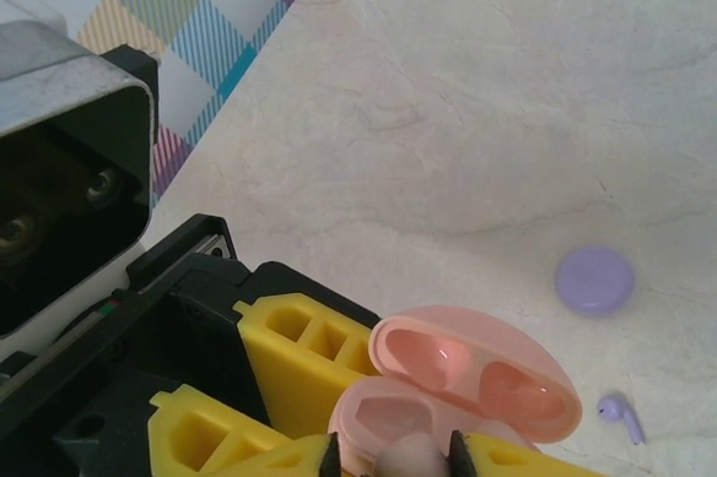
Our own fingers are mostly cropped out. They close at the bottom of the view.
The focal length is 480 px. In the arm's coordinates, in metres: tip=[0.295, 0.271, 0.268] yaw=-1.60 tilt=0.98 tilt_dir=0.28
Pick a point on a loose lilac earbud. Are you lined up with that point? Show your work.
Loose lilac earbud: pixel (620, 416)
Where the gripper would land if lowered vertically: (397, 459)
Offset right in the image ≈ 0.040 m
Offset up in the image ≈ 0.044 m
Image right, in the arm's axes = (cos(yaw), sin(yaw)) = (cos(-1.60), sin(-1.60)) = (-0.029, -1.000)
Image up, in the arm's axes = (-sin(yaw), cos(yaw)) = (1.000, -0.029)
Move = offset right * image right + offset up * image up = 0.040 * (-0.029, -1.000) + 0.044 * (1.000, -0.029) = (0.043, -0.041) m
New position = tip + move = (0.295, 0.271) + (0.043, -0.041) = (0.338, 0.230) m
Length of the move = sqrt(0.043^2 + (-0.041)^2) = 0.059 m
Lined up (within 0.02 m)? 0.059 >= 0.02, so no
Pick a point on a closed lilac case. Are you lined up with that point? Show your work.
Closed lilac case: pixel (594, 281)
Where the gripper would land if lowered vertically: (397, 459)
Offset right in the image ≈ 0.041 m
Offset up in the image ≈ 0.130 m
Image right, in the arm's axes = (cos(yaw), sin(yaw)) = (cos(-1.60), sin(-1.60)) = (-0.029, -1.000)
Image up, in the arm's axes = (-sin(yaw), cos(yaw)) = (1.000, -0.029)
Move = offset right * image right + offset up * image up = 0.041 * (-0.029, -1.000) + 0.130 * (1.000, -0.029) = (0.129, -0.045) m
New position = tip + move = (0.295, 0.271) + (0.129, -0.045) = (0.424, 0.226) m
Length of the move = sqrt(0.129^2 + (-0.045)^2) = 0.137 m
Lined up (within 0.02 m)? 0.137 >= 0.02, so no
